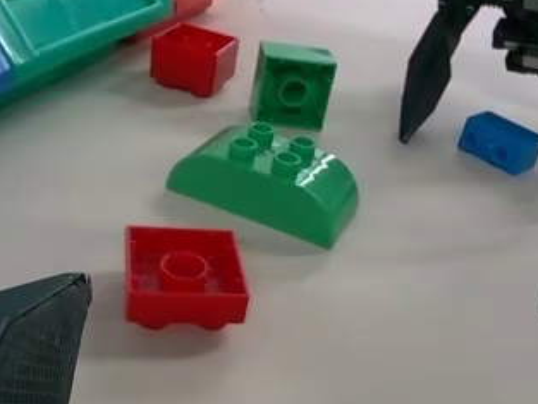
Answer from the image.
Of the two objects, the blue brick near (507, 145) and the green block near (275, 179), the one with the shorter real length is the blue brick.
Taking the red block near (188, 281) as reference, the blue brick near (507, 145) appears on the right side in the photo.
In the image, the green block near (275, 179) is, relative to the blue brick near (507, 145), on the left.
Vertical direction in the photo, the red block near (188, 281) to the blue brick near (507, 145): up.
